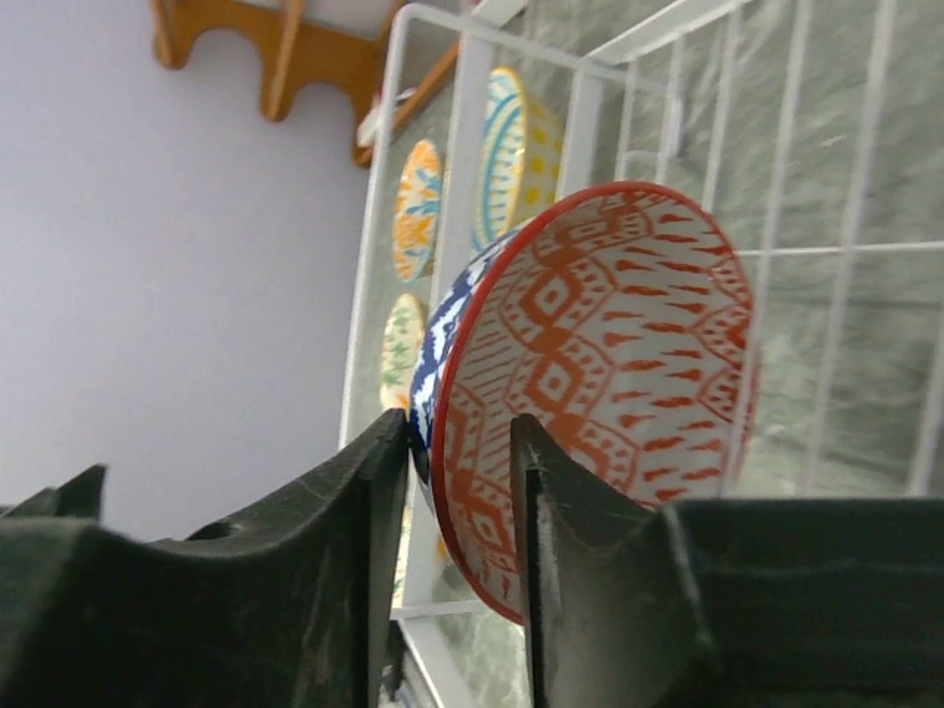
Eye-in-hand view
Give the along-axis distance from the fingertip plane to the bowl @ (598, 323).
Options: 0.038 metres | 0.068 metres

0.038 metres

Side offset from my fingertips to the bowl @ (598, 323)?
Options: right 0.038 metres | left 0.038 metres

right 0.038 metres

